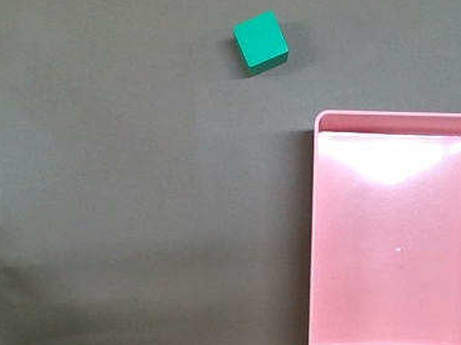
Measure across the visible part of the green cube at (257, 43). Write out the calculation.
True size: about 5.1 cm
Edge pixels: (240, 51), (282, 34)
Apparent size = sqrt((282 - 240)^2 + (51 - 34)^2) = 45 px
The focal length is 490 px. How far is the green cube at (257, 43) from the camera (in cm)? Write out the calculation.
Distance = focal length * true size / apparent size = 490 * 5.1 / 45 = 55.5 cm
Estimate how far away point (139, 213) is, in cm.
61.9
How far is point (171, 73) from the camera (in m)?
0.597
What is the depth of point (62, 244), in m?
0.624
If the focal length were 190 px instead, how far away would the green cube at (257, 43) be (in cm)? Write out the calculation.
Distance = focal length * true size / apparent size = 190 * 5.1 / 45 = 21.5 cm
